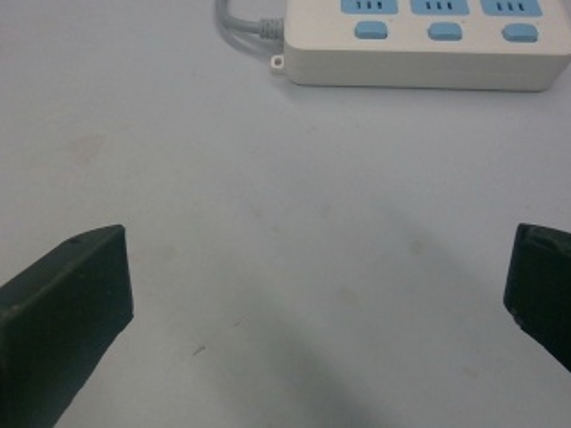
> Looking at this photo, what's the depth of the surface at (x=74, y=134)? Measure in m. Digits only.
0.227
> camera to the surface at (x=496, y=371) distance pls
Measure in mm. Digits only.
160
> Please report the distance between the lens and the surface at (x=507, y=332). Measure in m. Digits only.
0.168
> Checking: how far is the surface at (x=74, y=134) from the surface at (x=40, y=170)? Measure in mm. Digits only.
28
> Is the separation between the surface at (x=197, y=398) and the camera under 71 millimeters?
No.
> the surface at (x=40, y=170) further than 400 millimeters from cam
No.
